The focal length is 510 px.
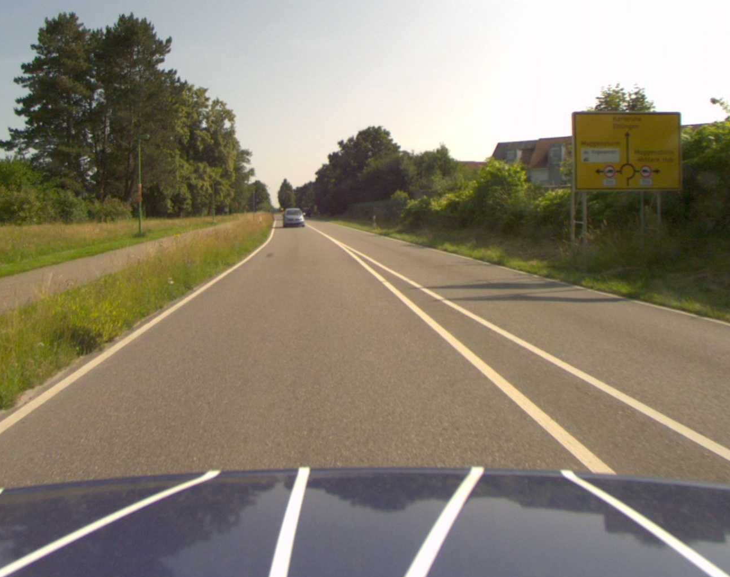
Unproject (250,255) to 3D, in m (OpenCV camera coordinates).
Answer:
(-4.20, -1.18, 17.95)

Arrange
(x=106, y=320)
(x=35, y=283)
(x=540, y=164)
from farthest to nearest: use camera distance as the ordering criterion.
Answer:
(x=540, y=164)
(x=35, y=283)
(x=106, y=320)

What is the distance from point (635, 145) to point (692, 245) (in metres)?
2.56

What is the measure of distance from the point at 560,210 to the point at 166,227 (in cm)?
2486

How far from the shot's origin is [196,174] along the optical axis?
63338 millimetres

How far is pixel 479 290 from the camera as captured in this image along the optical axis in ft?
35.6

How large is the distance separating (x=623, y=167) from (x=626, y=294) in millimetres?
3211

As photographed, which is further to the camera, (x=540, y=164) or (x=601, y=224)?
(x=540, y=164)

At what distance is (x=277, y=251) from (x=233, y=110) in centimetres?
5566

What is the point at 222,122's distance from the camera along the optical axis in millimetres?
67314

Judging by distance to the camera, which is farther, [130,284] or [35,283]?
[35,283]

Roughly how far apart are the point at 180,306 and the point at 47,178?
3777 cm

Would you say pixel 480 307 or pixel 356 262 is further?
pixel 356 262

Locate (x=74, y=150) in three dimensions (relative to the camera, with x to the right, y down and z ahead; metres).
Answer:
(-23.94, -11.07, 38.12)

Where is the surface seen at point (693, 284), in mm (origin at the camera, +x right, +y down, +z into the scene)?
(6121, -158, 10697)

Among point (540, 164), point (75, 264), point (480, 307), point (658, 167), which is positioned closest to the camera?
point (480, 307)

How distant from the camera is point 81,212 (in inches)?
1298

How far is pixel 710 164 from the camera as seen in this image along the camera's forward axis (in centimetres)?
1206

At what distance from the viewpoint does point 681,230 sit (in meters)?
13.4

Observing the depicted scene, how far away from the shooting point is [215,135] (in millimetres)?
67455

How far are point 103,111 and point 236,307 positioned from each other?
4080cm

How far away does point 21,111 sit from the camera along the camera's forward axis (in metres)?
37.7

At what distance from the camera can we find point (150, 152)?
41.6 m
